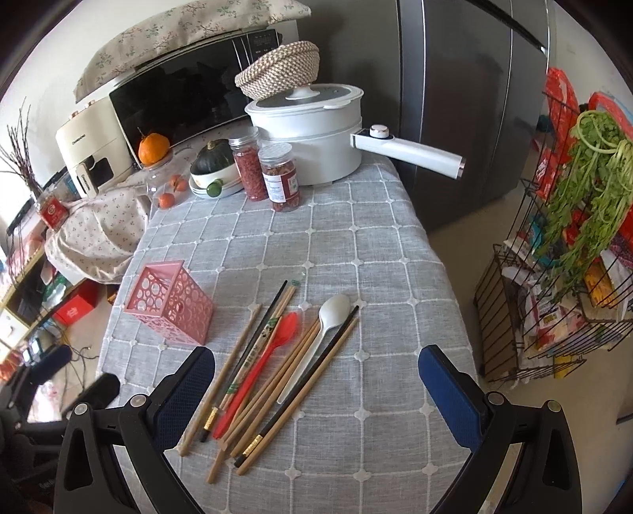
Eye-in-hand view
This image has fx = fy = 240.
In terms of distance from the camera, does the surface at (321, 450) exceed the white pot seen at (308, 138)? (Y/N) N
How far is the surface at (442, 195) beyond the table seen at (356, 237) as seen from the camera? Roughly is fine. 25 cm
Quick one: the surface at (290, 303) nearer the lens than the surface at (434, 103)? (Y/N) Y
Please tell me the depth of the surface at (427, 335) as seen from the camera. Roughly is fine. 27 cm
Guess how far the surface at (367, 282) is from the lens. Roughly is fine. 33 cm
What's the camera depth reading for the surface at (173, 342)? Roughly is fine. 30 cm
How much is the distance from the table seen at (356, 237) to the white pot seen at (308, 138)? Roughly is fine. 19 cm
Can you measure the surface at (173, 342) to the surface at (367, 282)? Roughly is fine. 30 cm
